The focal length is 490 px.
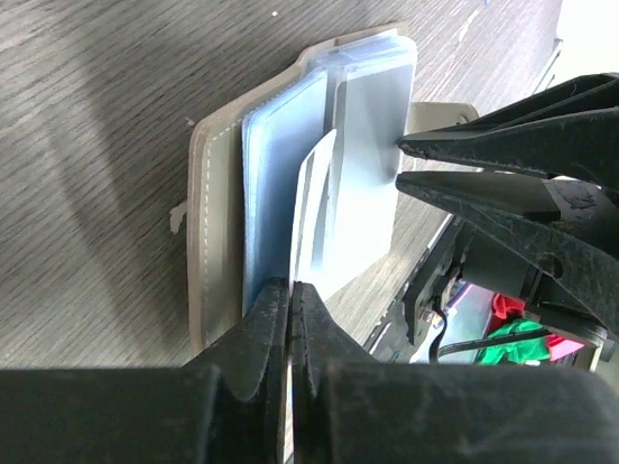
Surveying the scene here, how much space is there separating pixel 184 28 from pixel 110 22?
0.021 m

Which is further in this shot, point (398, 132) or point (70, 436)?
point (398, 132)

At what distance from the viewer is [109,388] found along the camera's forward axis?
3.2cm

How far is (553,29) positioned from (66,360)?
56.2 centimetres

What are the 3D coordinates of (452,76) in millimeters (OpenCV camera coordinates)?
(87, -95, 296)

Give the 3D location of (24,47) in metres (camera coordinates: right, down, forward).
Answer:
(-0.055, -0.035, 0.090)

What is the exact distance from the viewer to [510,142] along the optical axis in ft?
0.514

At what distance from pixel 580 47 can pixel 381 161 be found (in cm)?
49.6

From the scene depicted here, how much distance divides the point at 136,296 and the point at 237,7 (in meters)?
0.086

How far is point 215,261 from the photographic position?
12.8 cm

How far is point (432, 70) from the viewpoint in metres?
0.265

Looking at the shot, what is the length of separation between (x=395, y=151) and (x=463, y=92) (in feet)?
0.479

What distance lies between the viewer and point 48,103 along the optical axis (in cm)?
9.7

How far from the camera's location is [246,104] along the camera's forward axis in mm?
133

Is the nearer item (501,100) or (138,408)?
(138,408)

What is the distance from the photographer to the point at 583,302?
14.1cm

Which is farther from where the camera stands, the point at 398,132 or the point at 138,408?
the point at 398,132

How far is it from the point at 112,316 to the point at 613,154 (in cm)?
13.7

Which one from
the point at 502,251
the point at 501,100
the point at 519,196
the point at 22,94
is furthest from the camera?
the point at 501,100

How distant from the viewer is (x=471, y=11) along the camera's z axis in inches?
11.29

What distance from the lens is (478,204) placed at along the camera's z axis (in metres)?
0.173

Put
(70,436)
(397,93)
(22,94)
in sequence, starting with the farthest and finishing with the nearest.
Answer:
(397,93) → (22,94) → (70,436)

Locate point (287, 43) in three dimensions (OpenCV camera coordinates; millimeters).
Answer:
(-7, -61, 155)
